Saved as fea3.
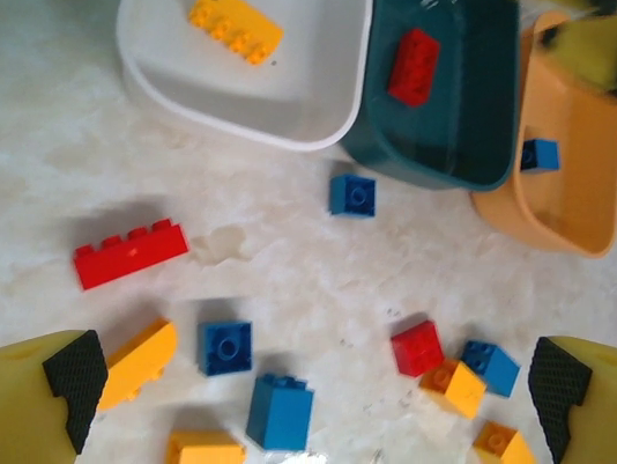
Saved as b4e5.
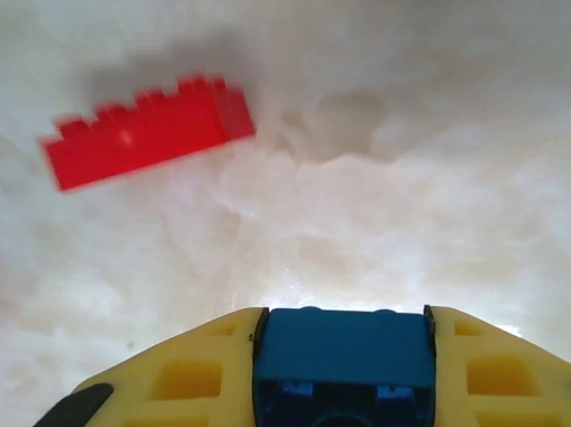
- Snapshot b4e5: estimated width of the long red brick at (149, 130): 0.9 in.
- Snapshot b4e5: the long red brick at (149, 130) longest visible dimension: 2.8 in.
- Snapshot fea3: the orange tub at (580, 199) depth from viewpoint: 19.8 in.
